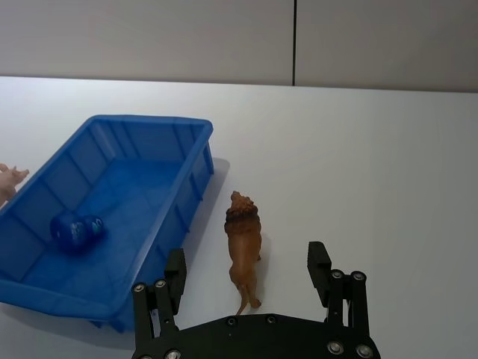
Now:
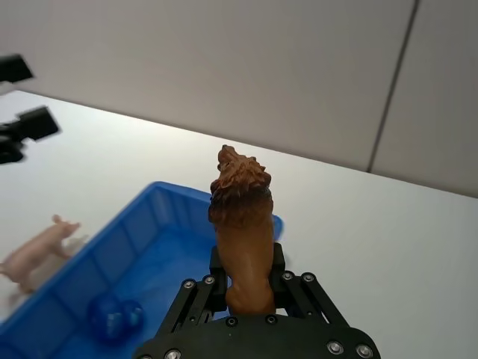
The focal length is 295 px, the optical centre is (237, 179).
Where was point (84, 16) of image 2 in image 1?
out of view
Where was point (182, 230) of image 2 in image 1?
[130, 160]
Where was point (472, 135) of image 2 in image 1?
[366, 32]
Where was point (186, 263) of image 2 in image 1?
[137, 183]
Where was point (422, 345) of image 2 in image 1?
[338, 198]
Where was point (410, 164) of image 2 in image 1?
[325, 71]
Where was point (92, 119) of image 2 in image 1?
[20, 87]
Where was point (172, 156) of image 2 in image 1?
[110, 105]
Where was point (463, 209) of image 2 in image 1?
[370, 100]
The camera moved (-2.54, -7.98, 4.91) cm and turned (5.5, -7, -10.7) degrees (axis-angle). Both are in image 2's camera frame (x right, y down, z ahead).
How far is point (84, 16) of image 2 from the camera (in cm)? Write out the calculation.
Match in image 1: out of view, so can't triangulate
Depth ≈ 57.6 cm
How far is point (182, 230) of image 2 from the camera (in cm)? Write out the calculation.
Match in image 1: (130, 160)
Lens distortion: small
Without the rotation = (130, 160) rotated by (-5.5, 7, 10.7) degrees = (172, 173)
Disparity in y = 173 - 230 = -57 px
Pixels from centre = 173 - 179 = -6 px
Depth = (focal length × move down - pixels from centre × move ahead) / disparity = (295 × (-7.98) - (-6) × 4.91) / (-57) = (-2354.1 - (-29.46)) / (-57) = -2324.64 / (-57) = 40.8 cm
